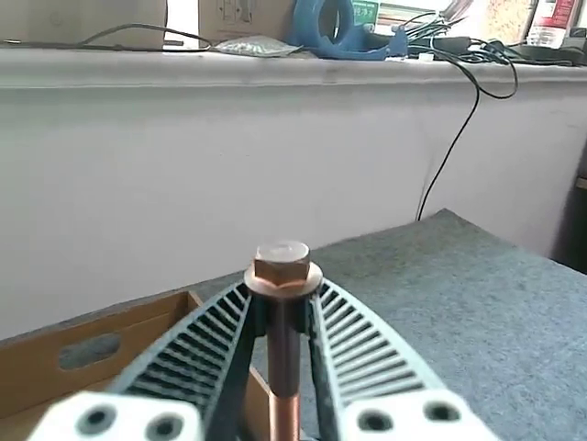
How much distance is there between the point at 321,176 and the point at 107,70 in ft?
0.992

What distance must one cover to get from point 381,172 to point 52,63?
451 millimetres

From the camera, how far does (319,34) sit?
0.477 m

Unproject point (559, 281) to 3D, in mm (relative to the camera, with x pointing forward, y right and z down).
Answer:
(560, 358, 83)

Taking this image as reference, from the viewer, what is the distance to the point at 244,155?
0.484m

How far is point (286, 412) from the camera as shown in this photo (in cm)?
11.8

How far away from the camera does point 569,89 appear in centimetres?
85.9

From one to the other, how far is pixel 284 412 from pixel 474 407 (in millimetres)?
306

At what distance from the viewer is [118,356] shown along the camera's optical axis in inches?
14.47

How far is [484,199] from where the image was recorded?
0.833 metres

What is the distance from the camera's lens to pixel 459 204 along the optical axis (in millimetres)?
787

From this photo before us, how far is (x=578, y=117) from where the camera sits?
0.929 meters

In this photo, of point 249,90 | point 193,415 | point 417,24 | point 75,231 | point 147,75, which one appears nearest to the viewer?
point 193,415

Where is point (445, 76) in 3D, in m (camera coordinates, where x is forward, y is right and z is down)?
(0.607, 0.222, -0.209)

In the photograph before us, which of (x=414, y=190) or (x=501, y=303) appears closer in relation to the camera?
(x=501, y=303)

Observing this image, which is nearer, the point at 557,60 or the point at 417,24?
the point at 417,24

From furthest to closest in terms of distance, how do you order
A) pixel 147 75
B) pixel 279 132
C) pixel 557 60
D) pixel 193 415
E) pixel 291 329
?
1. pixel 557 60
2. pixel 279 132
3. pixel 147 75
4. pixel 291 329
5. pixel 193 415

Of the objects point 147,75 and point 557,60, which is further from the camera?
point 557,60

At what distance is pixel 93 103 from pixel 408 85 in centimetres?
42.1

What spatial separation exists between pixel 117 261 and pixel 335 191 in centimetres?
30.0

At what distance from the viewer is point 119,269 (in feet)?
1.465

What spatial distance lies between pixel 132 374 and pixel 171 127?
370mm

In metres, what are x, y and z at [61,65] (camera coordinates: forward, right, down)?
(0.318, -0.177, -0.118)
